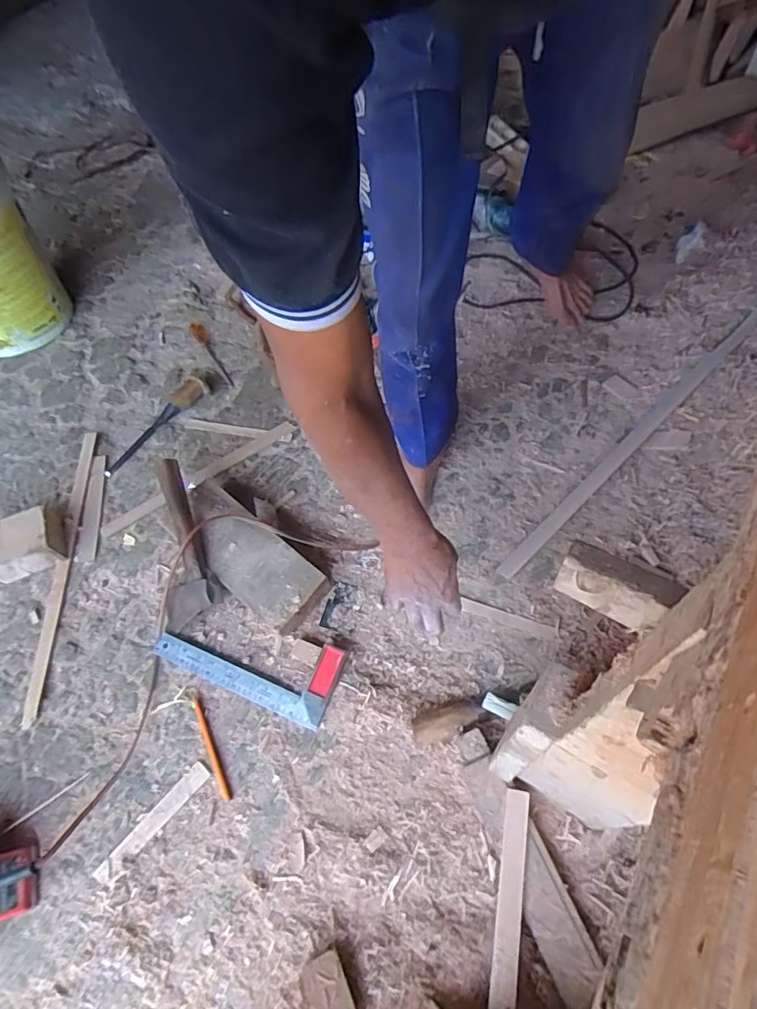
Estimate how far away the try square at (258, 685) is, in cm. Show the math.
Opposite edges: (163, 633), (330, 701)
Real size parallel to the image plane ≈ 29.1 cm
Apparent size = √((330 − 163)² + (701 − 633)²) = 180 px
Focal length ≈ 520 px
Distance = focal length × real size / apparent size = 520 × 29.1 / 180 = 84.1 cm
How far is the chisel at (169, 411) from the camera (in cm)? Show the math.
Opposite edges: (107, 468), (211, 379)
Real size parallel to the image plane ≈ 28.9 cm
Apparent size = √((211 − 107)² + (468 − 379)²) = 137 px
Distance = focal length × real size / apparent size = 520 × 28.9 / 137 = 109.7 cm
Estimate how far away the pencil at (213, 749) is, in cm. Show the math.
Opposite edges: (193, 698), (228, 801)
Real size parallel to the image plane ≈ 16.4 cm
Apparent size = √((228 − 193)² + (801 − 698)²) = 109 px
Distance = focal length × real size / apparent size = 520 × 16.4 / 109 = 78.2 cm
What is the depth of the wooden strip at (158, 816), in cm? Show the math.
Opposite edges: (205, 765), (98, 883)
Real size parallel to the image plane ≈ 22.6 cm
Apparent size = √((205 − 98)² + (883 − 765)²) = 159 px
Distance = focal length × real size / apparent size = 520 × 22.6 / 159 = 73.9 cm
